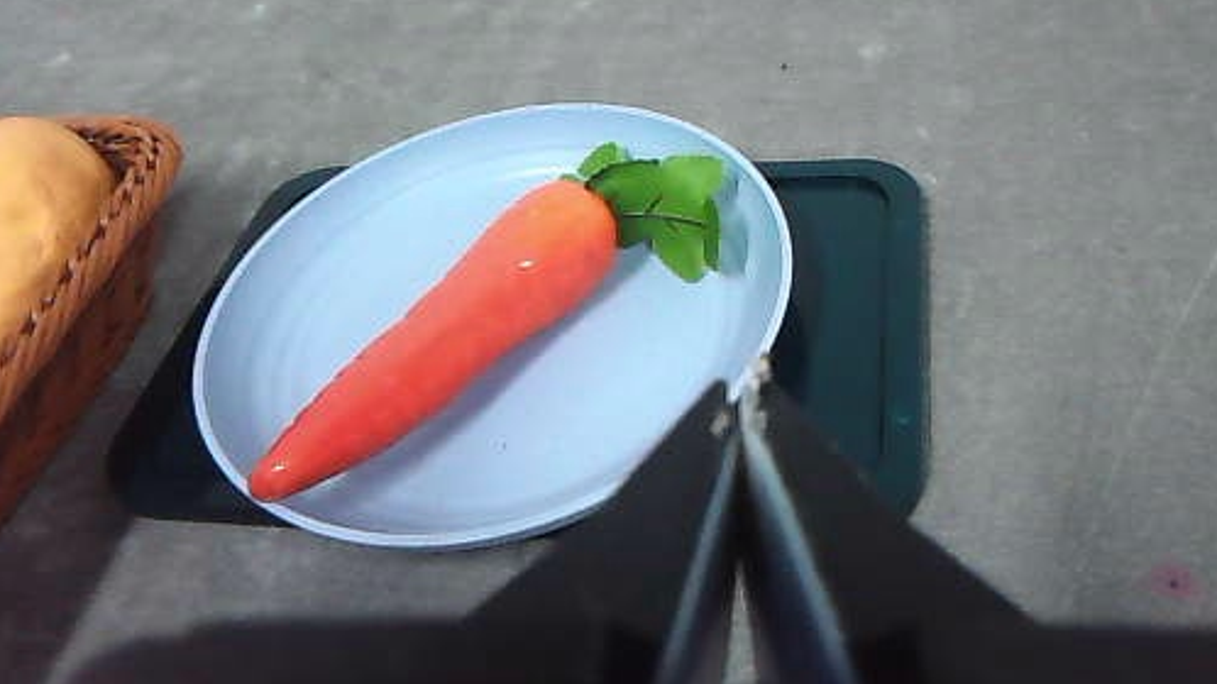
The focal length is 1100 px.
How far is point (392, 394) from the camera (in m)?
0.33
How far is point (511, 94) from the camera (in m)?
0.51
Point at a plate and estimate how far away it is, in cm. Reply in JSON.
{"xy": [543, 438], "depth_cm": 35.0}
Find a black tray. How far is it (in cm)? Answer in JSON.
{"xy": [849, 352], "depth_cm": 36.5}
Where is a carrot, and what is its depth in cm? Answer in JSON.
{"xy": [551, 247], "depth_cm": 36.1}
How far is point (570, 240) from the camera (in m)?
0.36
